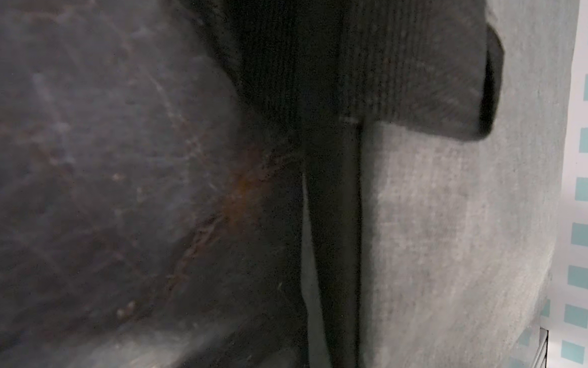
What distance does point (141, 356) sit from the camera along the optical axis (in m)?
0.083

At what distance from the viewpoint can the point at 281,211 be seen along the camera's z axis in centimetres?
10.9

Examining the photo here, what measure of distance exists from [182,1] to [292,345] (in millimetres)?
97

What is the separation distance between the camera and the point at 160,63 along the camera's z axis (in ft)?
0.279

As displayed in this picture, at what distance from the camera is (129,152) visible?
0.267ft

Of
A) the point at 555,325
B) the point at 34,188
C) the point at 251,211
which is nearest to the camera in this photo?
the point at 34,188

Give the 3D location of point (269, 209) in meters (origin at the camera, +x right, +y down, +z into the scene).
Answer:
(-0.007, 0.008, 0.105)

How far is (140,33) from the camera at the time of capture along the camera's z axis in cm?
8.3

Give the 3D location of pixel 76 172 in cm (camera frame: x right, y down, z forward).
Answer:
(-4.2, -0.1, 7.6)

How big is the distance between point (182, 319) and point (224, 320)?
0.040 feet

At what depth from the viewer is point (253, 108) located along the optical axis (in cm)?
10.0

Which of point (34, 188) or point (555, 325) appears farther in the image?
point (555, 325)

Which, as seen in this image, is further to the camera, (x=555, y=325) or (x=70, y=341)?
(x=555, y=325)

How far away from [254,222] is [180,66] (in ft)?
0.136

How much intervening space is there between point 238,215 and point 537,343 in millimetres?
519

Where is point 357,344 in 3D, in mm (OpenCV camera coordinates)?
(16, 37, 78)

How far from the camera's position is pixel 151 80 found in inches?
3.31

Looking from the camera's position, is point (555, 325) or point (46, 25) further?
point (555, 325)

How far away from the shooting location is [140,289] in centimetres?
8.3

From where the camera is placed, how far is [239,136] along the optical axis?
98mm

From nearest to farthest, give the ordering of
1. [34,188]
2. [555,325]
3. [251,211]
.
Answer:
[34,188]
[251,211]
[555,325]

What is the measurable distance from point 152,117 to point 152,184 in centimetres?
1.4

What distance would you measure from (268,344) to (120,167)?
6.4 centimetres
